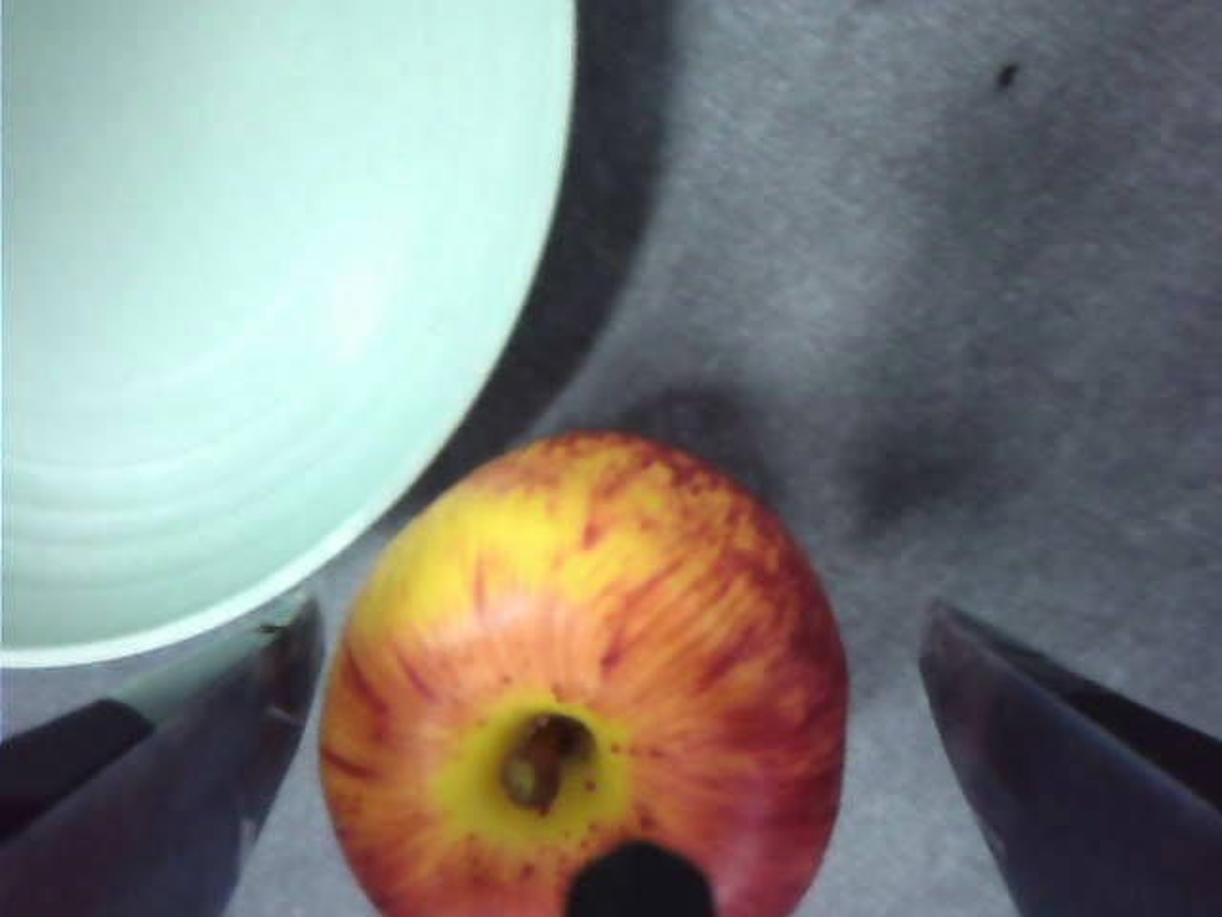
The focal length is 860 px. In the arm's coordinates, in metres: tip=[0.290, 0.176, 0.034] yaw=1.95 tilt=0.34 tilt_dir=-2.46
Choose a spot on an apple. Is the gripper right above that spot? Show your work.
Apple: at (583, 667)
Where the gripper would land: (625, 622)
Error right in the image: about -0.001 m
Error up in the image: about 0.004 m
Image right, in the arm's axes = (cos(yaw), sin(yaw)) = (cos(1.95), sin(1.95)) = (-0.370, 0.929)
Image up, in the arm's axes = (-sin(yaw), cos(yaw)) = (-0.929, -0.370)
Move = error right * image right + error up * image up = -0.001 * (-0.370, 0.929) + 0.004 * (-0.929, -0.370) = (-0.003, -0.002) m
Goal = tip + move = (0.290, 0.176) + (-0.003, -0.002) = (0.287, 0.174) m
Distance to move = sqrt((-0.003)^2 + (-0.002)^2) = 0.004 m
Lined up (within 0.02 m)? 0.004 < 0.02, so yes
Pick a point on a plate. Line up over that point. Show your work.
Plate: at (228, 289)
Where the gripper would land: (625, 622)
Error right in the image: about -0.078 m
Error up in the image: about 0.055 m
Image right, in the arm's axes = (cos(yaw), sin(yaw)) = (cos(1.95), sin(1.95)) = (-0.370, 0.929)
Image up, in the arm's axes = (-sin(yaw), cos(yaw)) = (-0.929, -0.370)
Move = error right * image right + error up * image up = -0.078 * (-0.370, 0.929) + 0.055 * (-0.929, -0.370) = (-0.022, -0.093) m
Goal = tip + move = (0.290, 0.176) + (-0.022, -0.093) = (0.268, 0.083) m
Distance to move = sqrt((-0.022)^2 + (-0.093)^2) = 0.096 m
Lined up already (within 0.02 m)? 0.096 >= 0.02, so no
